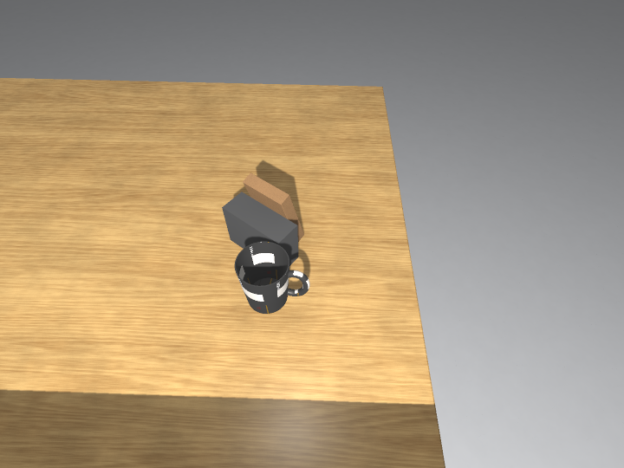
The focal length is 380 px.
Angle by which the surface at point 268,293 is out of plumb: 4°
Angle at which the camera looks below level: 51°
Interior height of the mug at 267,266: 3.1 inches
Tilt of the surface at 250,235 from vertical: 0°
